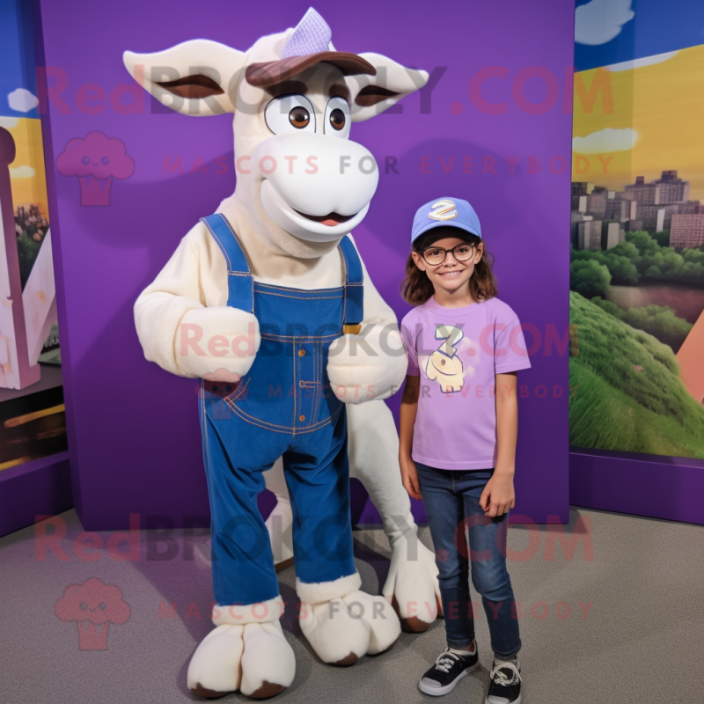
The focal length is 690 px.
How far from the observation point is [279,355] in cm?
168

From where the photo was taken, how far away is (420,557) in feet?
6.73

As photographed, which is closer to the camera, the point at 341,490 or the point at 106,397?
the point at 341,490

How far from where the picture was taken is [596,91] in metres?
2.78

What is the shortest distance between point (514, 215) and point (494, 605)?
1.41 metres

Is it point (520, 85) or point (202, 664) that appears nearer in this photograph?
point (202, 664)

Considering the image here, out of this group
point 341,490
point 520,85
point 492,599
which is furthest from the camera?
point 520,85

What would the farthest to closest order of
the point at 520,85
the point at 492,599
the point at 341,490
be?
the point at 520,85 > the point at 341,490 > the point at 492,599

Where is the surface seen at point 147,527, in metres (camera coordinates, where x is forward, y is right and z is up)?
(2.65, -0.78, -0.67)

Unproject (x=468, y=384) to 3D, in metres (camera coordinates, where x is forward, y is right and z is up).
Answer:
(1.55, 0.26, -0.07)

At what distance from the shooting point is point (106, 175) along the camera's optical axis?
2445 millimetres

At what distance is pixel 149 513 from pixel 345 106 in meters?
1.73

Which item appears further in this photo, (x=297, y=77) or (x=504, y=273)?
(x=504, y=273)

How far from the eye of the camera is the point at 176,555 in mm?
2420

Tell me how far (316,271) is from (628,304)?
1.61 metres

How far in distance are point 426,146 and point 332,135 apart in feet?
2.89

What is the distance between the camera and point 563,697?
161 centimetres

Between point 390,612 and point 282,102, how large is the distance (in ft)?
4.31

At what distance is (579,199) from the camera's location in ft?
9.43

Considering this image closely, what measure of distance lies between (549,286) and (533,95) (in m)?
0.66

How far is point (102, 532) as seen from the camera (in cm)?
264

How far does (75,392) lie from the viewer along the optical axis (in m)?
2.54

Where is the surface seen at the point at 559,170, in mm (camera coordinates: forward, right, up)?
(2408, 721, 632)
